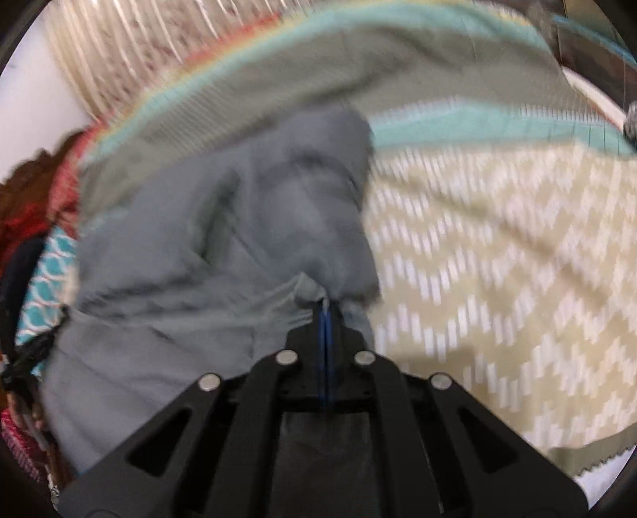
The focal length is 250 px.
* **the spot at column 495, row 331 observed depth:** 4.1 in
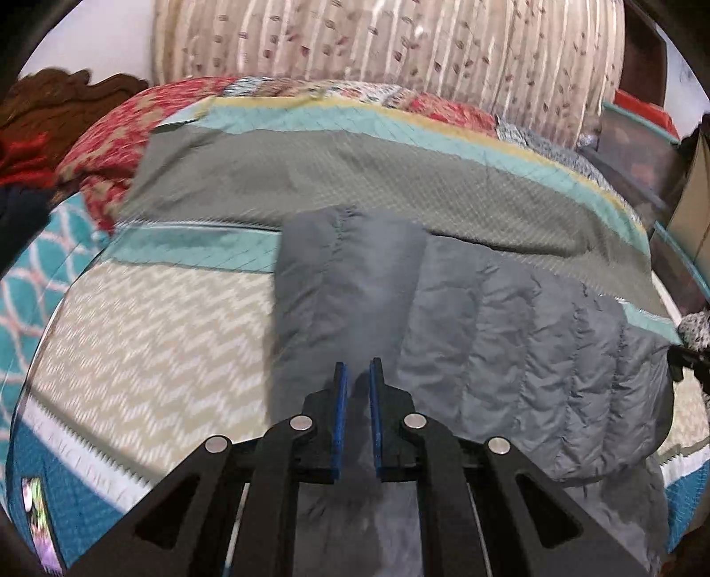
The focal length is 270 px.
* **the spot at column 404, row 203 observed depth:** 16.7 in
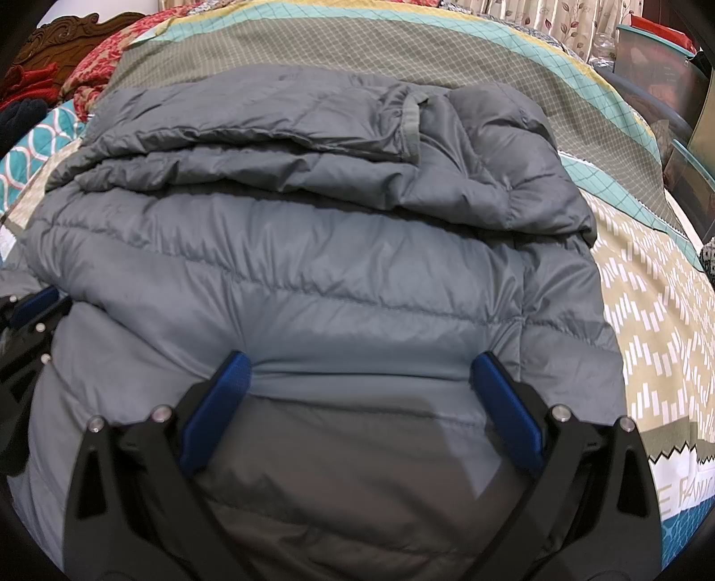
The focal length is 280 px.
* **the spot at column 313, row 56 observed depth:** 13.1 in
